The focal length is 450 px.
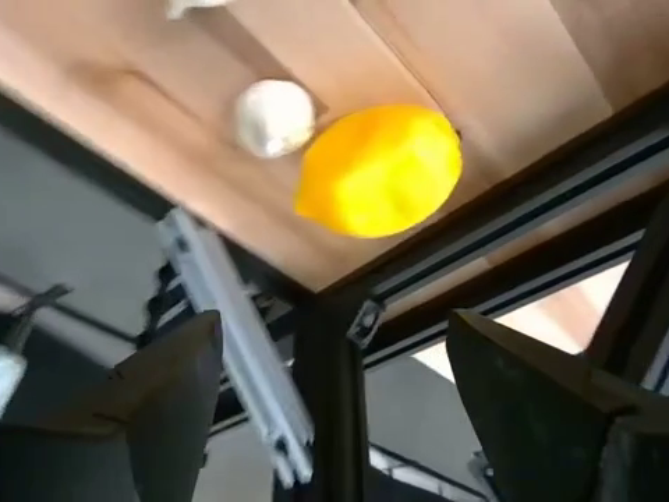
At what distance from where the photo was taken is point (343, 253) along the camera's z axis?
26.0cm

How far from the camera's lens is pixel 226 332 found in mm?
234

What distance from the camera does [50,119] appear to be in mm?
193

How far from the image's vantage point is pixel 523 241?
24.1 centimetres

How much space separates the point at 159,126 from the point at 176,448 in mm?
162

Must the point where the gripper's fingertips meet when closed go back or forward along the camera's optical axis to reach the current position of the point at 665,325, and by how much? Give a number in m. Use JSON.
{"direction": "forward", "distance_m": 0.040}

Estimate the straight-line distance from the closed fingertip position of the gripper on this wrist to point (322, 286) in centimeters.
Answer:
17.2

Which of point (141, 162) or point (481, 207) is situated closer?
point (141, 162)

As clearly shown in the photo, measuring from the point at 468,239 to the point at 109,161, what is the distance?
18.1 centimetres

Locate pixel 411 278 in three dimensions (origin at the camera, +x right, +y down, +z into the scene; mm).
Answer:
(42, 15, 252)

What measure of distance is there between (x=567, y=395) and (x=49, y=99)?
215 millimetres

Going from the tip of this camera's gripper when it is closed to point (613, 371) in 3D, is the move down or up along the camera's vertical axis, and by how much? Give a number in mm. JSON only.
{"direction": "down", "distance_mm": 21}

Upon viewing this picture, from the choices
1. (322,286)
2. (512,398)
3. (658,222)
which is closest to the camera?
(512,398)

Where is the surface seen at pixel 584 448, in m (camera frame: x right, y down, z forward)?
(0.035, 0.028, 0.065)

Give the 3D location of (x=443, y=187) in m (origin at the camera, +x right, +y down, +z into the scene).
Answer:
(0.042, -0.025, 0.180)

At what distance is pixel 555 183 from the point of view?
21.0 cm

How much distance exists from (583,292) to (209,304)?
21.1 cm

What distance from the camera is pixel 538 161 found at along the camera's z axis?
0.216 meters

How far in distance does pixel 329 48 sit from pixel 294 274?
13.5 cm

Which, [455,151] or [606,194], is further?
[606,194]

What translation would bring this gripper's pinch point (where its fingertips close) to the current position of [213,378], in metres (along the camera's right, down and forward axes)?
(-0.028, 0.008, -0.017)

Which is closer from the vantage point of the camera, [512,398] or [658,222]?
[512,398]

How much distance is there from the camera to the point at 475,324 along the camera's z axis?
97mm

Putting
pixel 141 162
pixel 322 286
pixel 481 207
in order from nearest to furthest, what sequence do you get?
pixel 141 162 → pixel 481 207 → pixel 322 286

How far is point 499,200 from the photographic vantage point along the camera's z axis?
22.7 centimetres

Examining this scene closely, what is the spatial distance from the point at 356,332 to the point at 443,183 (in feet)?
0.367

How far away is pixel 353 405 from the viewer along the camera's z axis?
0.789 feet
